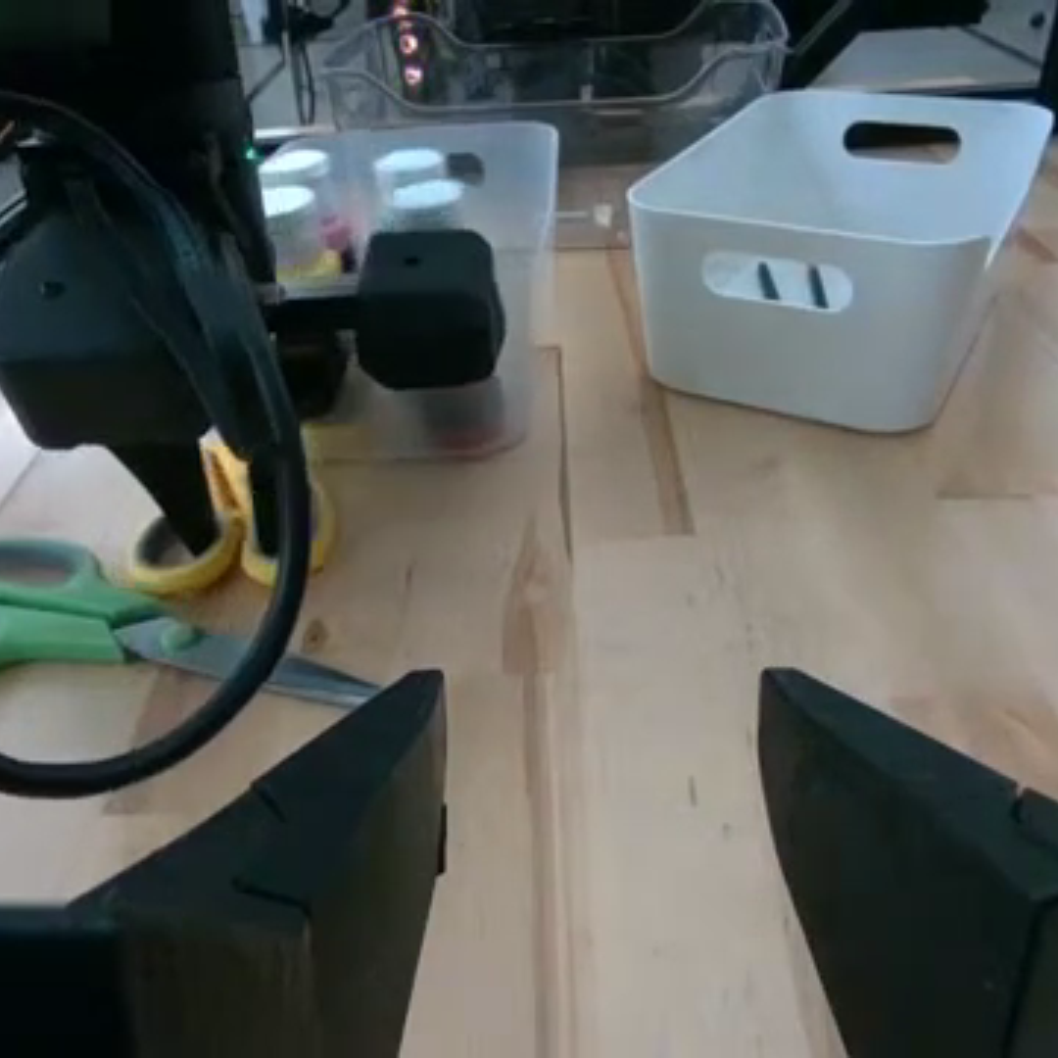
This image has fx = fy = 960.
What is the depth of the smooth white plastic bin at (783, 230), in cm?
34.9
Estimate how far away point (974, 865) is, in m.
0.065
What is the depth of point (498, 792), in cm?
25.4
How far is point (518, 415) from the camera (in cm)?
38.7
